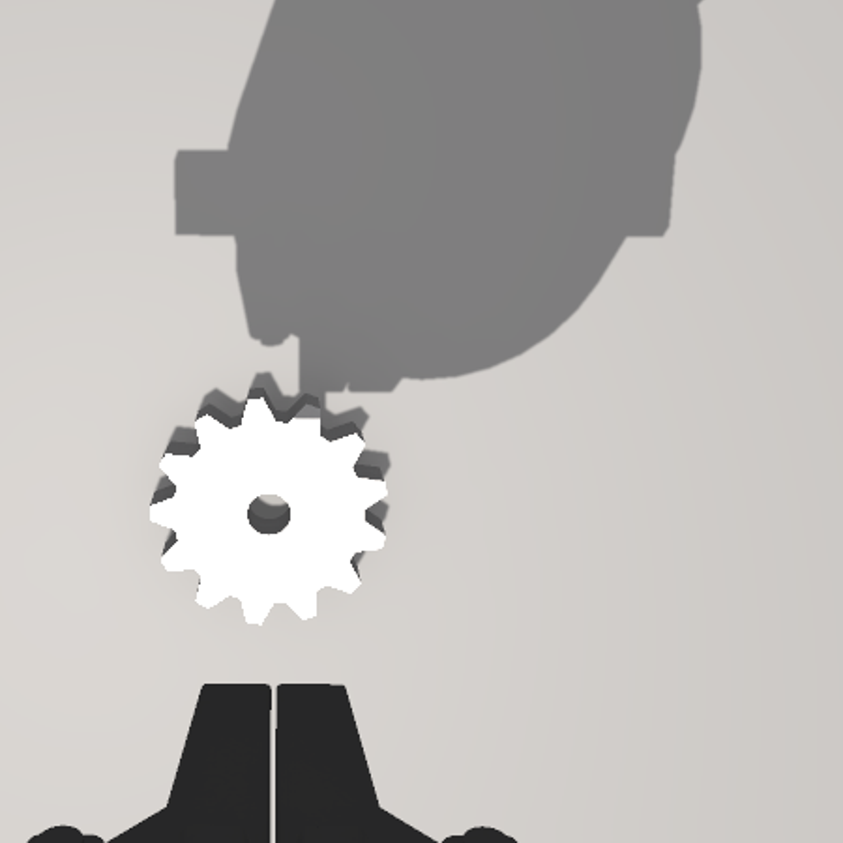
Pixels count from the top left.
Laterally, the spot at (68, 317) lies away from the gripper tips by 1.7 in left.
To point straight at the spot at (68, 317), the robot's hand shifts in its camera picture up.
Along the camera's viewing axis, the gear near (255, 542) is 8.7 in out.
